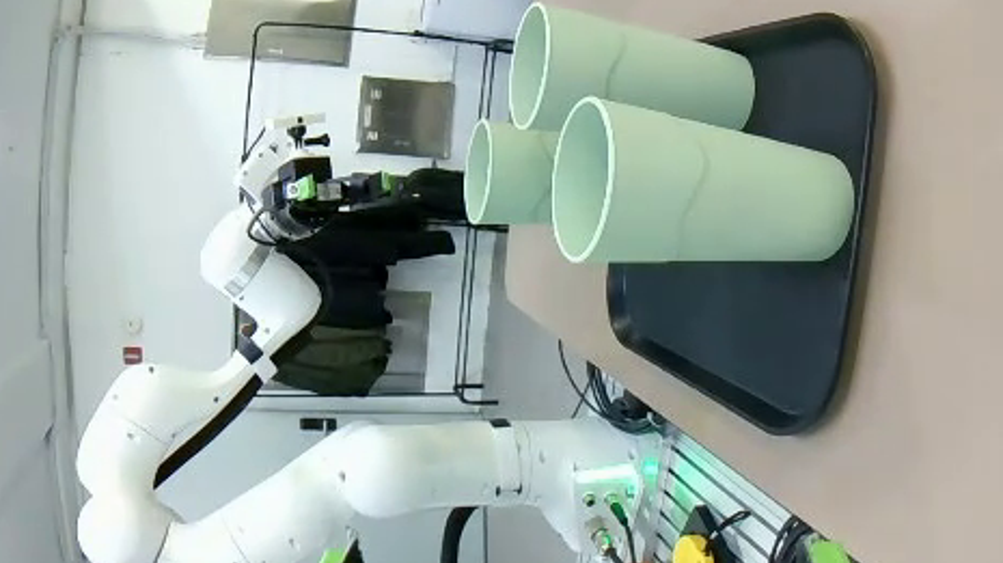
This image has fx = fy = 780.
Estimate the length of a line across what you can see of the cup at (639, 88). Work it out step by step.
Real size: about 17.3 cm
Edges: (511, 61), (749, 111)
Size in pixels = sqrt((749 - 511)^2 + (111 - 61)^2) = 243 px
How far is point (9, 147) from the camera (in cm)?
281.6
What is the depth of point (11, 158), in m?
2.857
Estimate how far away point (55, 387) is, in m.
3.508
